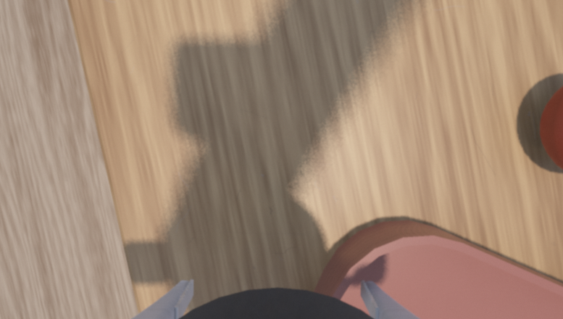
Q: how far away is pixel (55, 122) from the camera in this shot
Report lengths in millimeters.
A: 1008 millimeters.
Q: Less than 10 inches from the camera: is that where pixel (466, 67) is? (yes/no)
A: Yes.
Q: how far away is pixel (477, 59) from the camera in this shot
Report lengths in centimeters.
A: 18.3 centimeters.
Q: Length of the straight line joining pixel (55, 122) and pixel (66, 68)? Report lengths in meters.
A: 0.128 meters.
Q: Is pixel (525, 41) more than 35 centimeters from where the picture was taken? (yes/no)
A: No.
